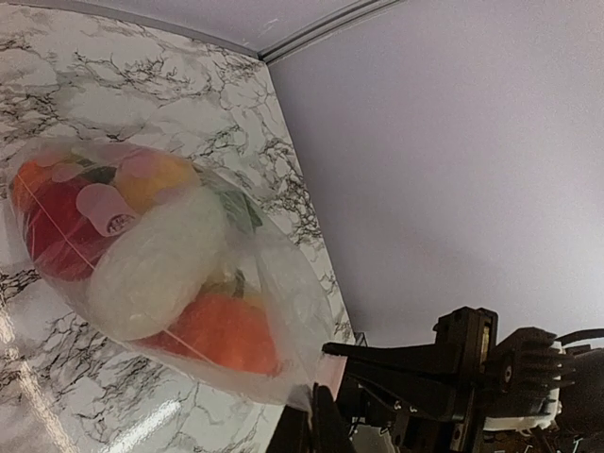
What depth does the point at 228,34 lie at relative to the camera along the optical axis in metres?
0.550

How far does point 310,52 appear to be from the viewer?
2.179 feet

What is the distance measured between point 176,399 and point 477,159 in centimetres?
64.6

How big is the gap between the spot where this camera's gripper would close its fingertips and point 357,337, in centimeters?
70.4

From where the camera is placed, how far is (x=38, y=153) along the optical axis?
0.219 m

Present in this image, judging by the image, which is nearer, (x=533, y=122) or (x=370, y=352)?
(x=370, y=352)

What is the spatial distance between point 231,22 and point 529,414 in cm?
67.6

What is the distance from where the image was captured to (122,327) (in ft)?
0.442

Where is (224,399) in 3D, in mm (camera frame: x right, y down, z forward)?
(-109, 218, 370)

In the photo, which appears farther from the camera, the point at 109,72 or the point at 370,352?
the point at 109,72

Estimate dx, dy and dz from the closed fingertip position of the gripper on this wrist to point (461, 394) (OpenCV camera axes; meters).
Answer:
(0.086, 0.038, 0.057)

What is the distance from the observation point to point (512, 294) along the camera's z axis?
58.4 cm

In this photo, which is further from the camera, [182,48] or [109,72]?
[182,48]

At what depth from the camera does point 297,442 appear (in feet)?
0.205

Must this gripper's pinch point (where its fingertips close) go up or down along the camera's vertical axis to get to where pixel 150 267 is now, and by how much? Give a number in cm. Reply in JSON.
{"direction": "up", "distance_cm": 3.5}

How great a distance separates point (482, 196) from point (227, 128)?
0.503m

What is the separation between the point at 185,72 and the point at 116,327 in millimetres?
440

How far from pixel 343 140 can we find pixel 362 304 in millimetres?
387

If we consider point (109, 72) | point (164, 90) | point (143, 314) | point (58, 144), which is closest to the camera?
point (143, 314)

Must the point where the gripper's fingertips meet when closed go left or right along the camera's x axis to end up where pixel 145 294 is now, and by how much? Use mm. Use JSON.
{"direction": "left", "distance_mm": 82}

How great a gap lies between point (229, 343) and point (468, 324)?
0.138m

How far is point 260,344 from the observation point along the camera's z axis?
0.167 m

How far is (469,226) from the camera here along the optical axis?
60.2 centimetres

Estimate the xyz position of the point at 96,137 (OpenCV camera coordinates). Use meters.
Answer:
(-0.239, -0.108, 0.296)

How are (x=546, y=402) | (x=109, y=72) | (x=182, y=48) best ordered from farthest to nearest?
(x=182, y=48)
(x=109, y=72)
(x=546, y=402)

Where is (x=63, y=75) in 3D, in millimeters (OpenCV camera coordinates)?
(-279, -181, 260)

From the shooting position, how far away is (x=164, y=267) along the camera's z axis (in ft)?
0.511
